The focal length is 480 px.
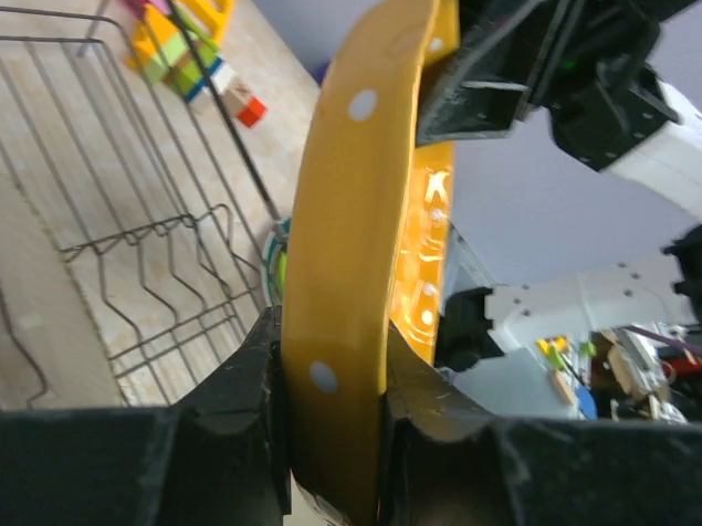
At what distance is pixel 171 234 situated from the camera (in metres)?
0.473

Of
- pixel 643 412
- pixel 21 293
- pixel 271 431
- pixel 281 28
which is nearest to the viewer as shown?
pixel 271 431

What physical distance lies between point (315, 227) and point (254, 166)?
51.5 cm

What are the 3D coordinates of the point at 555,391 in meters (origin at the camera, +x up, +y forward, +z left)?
(-0.260, 0.975, -0.412)

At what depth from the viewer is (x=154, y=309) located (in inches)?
17.09

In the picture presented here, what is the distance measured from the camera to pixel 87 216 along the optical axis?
16.45 inches

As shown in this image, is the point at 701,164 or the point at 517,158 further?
the point at 517,158

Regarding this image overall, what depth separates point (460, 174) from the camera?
0.836 m

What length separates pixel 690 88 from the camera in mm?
649

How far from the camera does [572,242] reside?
0.844 m

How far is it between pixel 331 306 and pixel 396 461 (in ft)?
0.098

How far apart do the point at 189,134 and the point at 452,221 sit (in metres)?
0.530

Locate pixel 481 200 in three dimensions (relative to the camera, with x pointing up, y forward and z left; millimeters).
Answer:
(111, 855, -230)

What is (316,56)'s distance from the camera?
0.778m

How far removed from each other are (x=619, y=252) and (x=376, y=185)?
859mm

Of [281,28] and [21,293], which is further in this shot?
[281,28]

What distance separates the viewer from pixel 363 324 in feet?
0.294

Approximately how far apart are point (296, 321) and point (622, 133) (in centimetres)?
29.8

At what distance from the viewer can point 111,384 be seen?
239 mm

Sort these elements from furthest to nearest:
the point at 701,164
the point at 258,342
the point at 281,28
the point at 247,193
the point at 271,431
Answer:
the point at 281,28
the point at 247,193
the point at 701,164
the point at 258,342
the point at 271,431

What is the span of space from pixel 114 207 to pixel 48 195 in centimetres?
5.6

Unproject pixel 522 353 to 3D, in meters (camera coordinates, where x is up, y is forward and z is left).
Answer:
(-0.174, 0.930, -0.329)

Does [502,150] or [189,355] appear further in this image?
[502,150]
